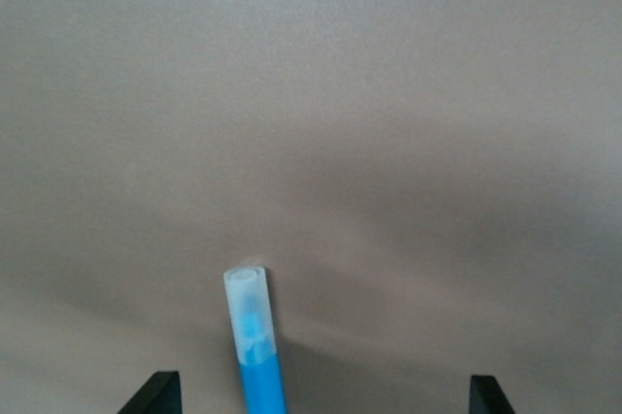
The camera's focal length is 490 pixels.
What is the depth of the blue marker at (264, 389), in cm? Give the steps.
True size ≈ 1.5 cm
Opposite edges: (244, 393), (283, 386)
Apparent size = √((283 − 244)² + (393 − 386)²) = 40 px
Distance = focal length × true size ÷ apparent size = 490 × 1.5 ÷ 40 = 18.4 cm
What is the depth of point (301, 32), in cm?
16.4
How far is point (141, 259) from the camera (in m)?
0.19
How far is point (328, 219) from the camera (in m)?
0.18
